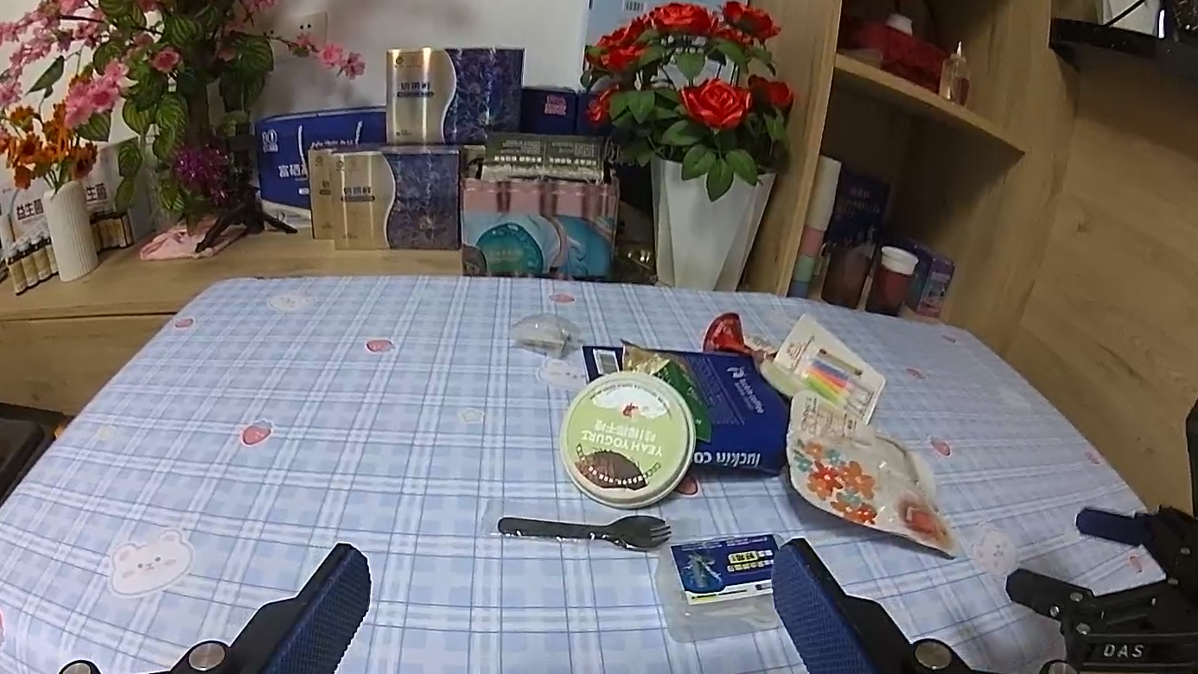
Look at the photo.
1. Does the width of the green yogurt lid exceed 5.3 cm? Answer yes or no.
Yes.
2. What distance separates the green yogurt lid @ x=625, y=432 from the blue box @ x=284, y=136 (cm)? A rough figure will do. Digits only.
86
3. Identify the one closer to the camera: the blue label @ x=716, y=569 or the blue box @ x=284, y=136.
blue label
